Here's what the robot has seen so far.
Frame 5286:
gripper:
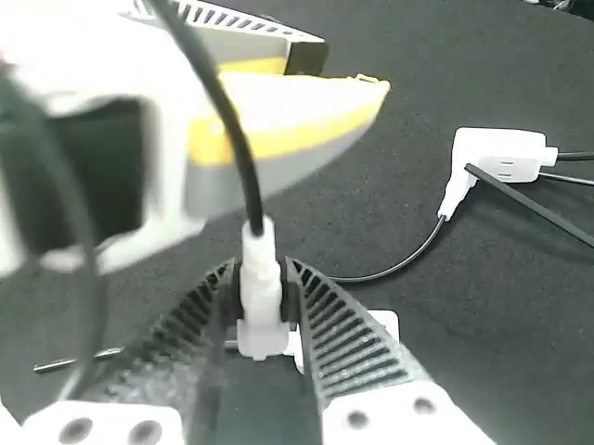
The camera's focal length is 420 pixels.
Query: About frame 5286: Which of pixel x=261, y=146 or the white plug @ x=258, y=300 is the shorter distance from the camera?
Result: Pixel x=261, y=146.
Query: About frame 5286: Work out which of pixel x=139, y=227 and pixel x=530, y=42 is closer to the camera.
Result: Pixel x=139, y=227.
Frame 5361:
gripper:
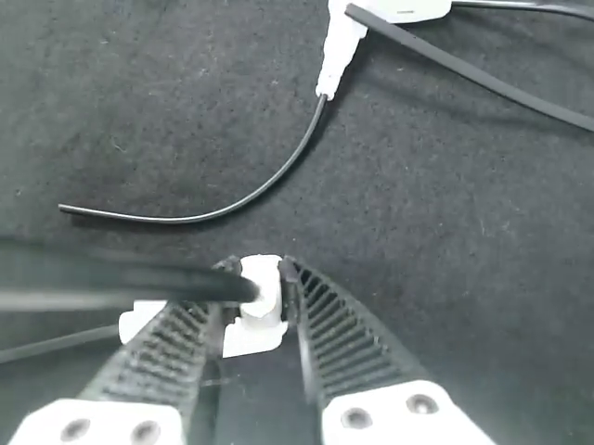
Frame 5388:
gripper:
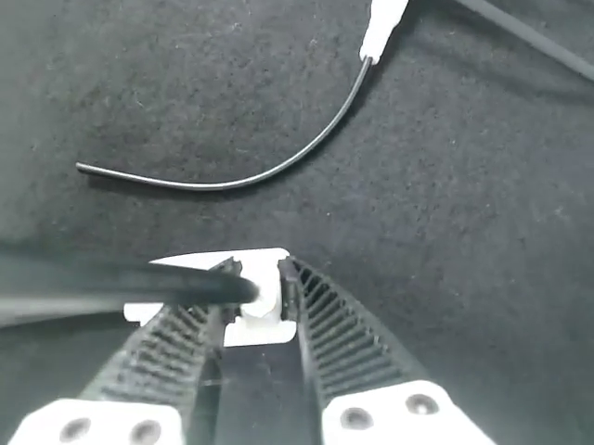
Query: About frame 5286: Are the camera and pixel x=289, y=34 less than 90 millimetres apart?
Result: No.
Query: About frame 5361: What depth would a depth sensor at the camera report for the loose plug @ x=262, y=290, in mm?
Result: About 118 millimetres.
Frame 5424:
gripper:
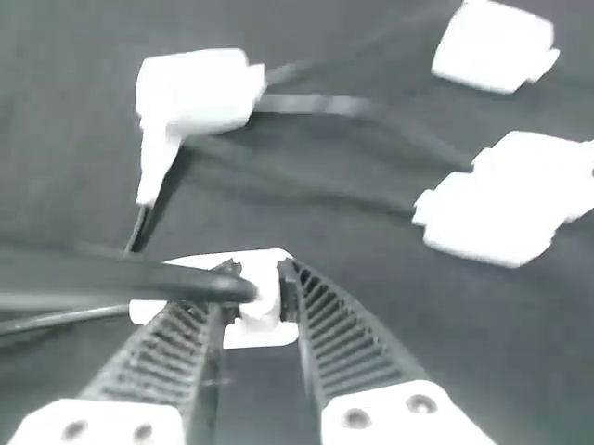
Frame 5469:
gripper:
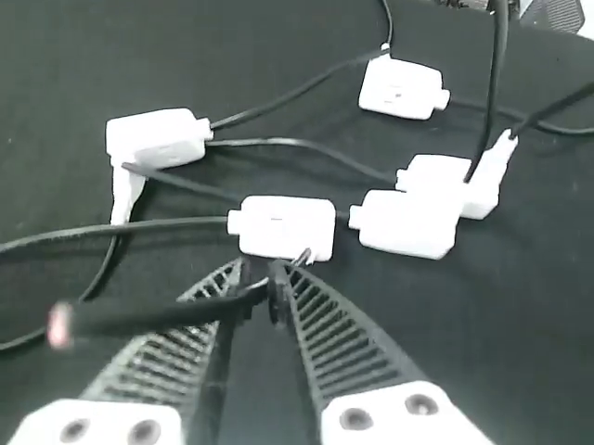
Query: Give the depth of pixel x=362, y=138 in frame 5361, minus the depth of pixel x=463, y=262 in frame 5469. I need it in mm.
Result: -65 millimetres.
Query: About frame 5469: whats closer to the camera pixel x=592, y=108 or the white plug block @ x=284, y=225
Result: The white plug block @ x=284, y=225.
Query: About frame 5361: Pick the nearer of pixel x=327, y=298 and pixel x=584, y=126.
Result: Pixel x=327, y=298.
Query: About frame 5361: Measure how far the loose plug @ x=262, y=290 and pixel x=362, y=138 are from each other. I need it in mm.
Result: About 86 millimetres.
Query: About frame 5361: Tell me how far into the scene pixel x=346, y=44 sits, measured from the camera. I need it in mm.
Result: About 169 millimetres.
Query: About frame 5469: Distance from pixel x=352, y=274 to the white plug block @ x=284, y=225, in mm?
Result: About 49 millimetres.
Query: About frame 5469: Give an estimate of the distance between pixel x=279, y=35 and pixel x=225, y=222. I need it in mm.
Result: About 164 millimetres.
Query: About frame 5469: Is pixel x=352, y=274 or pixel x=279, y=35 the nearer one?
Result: Pixel x=352, y=274.
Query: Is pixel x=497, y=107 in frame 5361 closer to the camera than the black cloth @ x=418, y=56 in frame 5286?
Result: Yes.
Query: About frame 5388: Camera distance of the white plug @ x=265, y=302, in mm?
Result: About 118 millimetres.
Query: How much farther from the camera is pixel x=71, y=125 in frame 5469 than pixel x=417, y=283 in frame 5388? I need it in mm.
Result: 118 millimetres.
